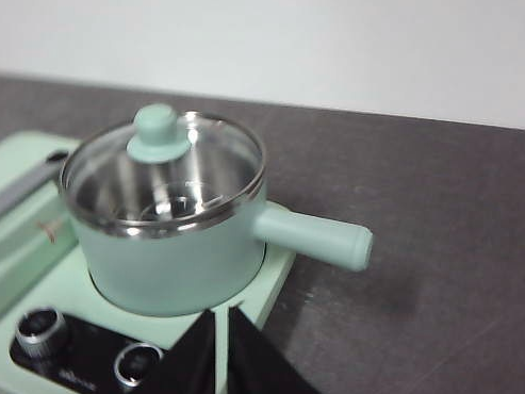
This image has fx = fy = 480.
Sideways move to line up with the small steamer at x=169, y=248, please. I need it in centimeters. 3.4cm to the left
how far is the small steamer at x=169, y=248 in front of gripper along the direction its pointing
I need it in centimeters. approx. 18.5cm
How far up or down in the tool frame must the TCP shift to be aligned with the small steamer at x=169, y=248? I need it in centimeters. 6.8cm down
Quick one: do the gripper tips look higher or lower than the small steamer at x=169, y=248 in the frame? lower
